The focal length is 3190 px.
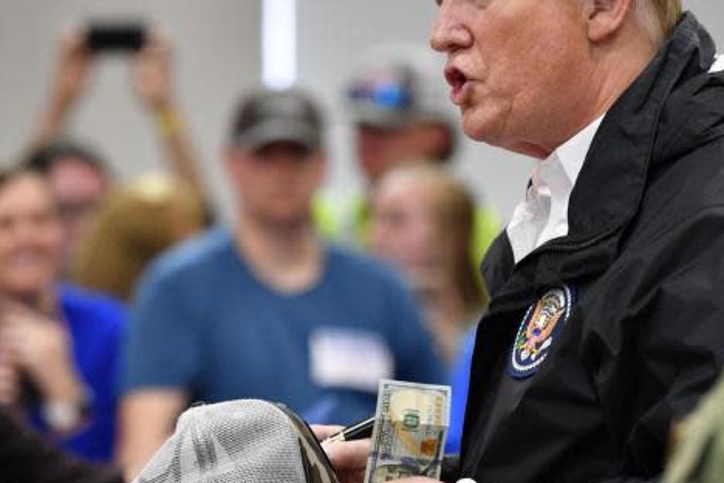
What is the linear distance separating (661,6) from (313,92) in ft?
29.1

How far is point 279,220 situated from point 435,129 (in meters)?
2.23

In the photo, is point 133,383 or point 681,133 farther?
point 133,383

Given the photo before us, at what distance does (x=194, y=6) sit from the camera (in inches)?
499

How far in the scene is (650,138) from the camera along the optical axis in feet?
11.0

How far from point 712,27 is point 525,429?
8.80 m

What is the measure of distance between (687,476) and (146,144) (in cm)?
1048

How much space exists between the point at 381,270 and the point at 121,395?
685 millimetres

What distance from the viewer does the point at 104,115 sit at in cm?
1270

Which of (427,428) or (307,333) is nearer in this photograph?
(427,428)

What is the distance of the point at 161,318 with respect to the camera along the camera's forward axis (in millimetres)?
7152

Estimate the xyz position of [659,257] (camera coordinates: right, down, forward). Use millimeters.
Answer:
(294, 16, 3157)

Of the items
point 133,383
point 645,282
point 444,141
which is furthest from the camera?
point 444,141

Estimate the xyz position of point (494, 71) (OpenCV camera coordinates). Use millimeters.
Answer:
(146, -187, 3528)

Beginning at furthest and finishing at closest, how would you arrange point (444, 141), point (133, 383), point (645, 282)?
point (444, 141) > point (133, 383) > point (645, 282)

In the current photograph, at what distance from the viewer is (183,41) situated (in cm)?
1264

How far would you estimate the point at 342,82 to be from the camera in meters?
12.5

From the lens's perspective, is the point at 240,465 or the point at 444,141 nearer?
the point at 240,465

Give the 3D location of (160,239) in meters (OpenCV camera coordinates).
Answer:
(-0.57, -0.01, 8.99)

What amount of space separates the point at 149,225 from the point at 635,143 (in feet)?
18.5

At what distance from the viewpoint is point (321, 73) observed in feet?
41.3

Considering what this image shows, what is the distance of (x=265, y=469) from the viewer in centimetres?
336

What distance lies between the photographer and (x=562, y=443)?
10.7ft
